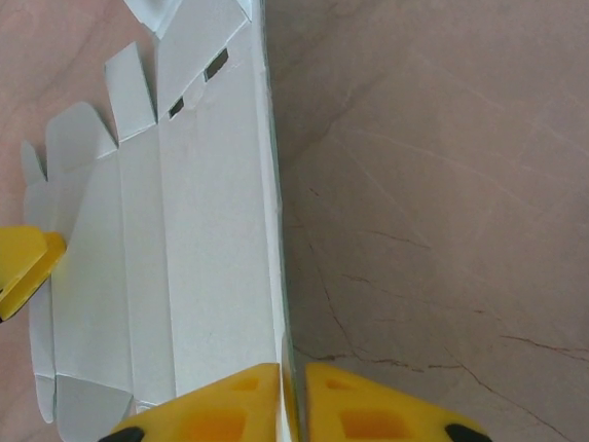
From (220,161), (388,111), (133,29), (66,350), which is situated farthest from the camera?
(66,350)

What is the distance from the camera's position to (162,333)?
0.656 feet

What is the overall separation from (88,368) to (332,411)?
0.237m

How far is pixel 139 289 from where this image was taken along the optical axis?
0.216 meters

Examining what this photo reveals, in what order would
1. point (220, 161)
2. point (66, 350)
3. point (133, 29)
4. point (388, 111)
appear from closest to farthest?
point (388, 111) → point (220, 161) → point (133, 29) → point (66, 350)

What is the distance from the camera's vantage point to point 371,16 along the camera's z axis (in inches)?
5.49

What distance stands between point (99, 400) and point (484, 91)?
0.853 ft

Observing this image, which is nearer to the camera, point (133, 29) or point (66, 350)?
point (133, 29)

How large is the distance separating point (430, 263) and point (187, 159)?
0.118 meters

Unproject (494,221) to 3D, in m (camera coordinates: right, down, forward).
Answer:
(0.056, 0.000, 0.115)

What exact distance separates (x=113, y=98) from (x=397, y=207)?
0.612 ft

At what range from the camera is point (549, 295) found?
106 millimetres

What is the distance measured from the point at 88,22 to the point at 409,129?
9.37 inches

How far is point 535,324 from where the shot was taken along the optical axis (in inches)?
4.25

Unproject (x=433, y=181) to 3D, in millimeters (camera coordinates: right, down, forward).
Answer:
(43, -12, 125)

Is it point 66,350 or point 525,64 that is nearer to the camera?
point 525,64

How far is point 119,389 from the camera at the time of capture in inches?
8.98

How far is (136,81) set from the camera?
219 mm

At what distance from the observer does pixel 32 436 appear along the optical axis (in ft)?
1.007

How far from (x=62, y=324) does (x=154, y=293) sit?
4.57 inches

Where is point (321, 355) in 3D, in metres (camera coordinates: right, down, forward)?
(0.010, 0.050, 0.148)

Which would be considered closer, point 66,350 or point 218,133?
point 218,133

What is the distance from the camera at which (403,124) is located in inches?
5.19
